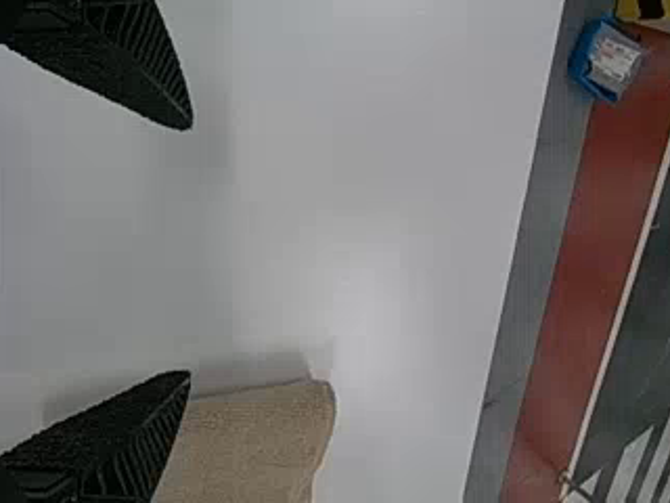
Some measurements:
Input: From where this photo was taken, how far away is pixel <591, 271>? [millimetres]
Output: 2268 mm
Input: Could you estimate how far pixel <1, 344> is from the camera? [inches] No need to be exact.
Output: 9 in
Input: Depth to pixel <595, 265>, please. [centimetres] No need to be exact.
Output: 226 cm
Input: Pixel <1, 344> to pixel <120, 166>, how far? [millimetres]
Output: 103 mm
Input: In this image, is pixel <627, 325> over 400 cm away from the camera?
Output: no
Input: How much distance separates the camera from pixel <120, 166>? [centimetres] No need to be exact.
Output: 23 cm
